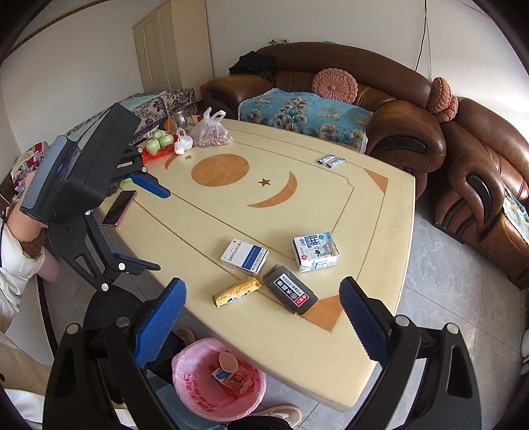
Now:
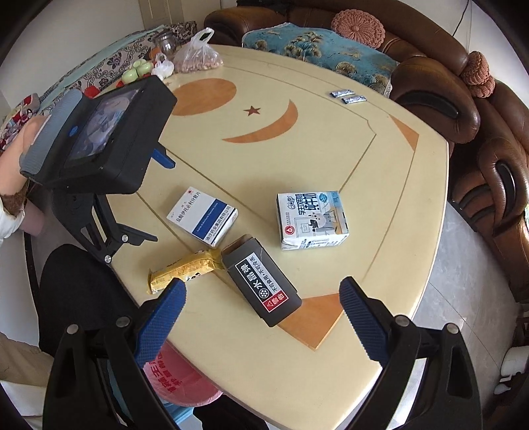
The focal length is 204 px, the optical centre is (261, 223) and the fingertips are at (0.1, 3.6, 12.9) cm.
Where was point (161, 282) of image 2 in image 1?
[224, 298]
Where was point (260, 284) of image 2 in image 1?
[291, 291]
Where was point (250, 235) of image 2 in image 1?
[279, 264]
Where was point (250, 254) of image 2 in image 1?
[282, 274]
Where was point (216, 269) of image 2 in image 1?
[260, 287]
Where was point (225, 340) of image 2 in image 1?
[270, 333]
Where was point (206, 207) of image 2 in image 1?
[248, 250]
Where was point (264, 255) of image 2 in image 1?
[290, 274]
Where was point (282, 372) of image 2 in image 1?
[312, 350]
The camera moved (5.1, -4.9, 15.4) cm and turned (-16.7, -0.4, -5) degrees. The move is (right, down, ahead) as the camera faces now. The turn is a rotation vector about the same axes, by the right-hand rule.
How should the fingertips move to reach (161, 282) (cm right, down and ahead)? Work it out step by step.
Same point in image 1: (224, 298)
Lens distortion: too large to triangulate
Depth by eye ≈ 22.7 cm
Right of the camera ≈ -12.7 cm
Down from the camera ≈ 7.5 cm
From the fingertips = (right, down, depth) - fingertips = (-12.7, 7.5, 22.7) - (0.1, 3.6, 12.9) = (-12.8, 3.9, 9.8) cm
If I closed now, would that point be between the fingertips? no
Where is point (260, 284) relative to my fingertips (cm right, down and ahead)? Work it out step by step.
Same point in image 1: (291, 291)
Lens distortion: small
With the camera's turn undone = (291, 291) rotated by (16.7, 0.4, 5) degrees = (288, 232)
Disparity in y = 232 - 284 = -52 px
Pixels from centre = 232 - 223 = 9 px
Depth = (focal length × move down - pixels from centre × move ahead) / disparity = (204 × (-4.9) - 9 × 15.4) / (-52) = (-999.6 - 138.6) / (-52) = -1138.2 / (-52) = 21.9 cm
Right of the camera ≈ -0.1 cm
Down from the camera ≈ 6.8 cm
From the fingertips = (right, down, depth) - fingertips = (-0.1, 6.8, 21.9) - (0.1, 3.6, 12.9) = (-0.2, 3.2, 9.0) cm
If I closed now, would that point be between the fingertips? no
